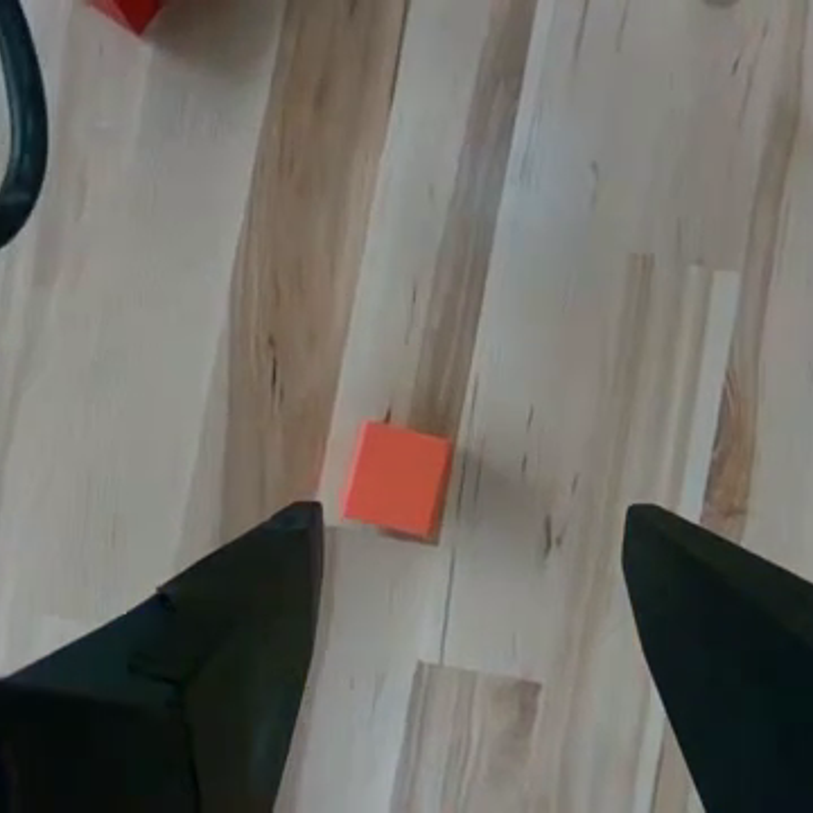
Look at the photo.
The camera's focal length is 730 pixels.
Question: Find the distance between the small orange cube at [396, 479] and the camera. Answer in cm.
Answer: About 22.6 cm

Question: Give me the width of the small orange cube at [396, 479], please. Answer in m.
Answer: About 0.030 m

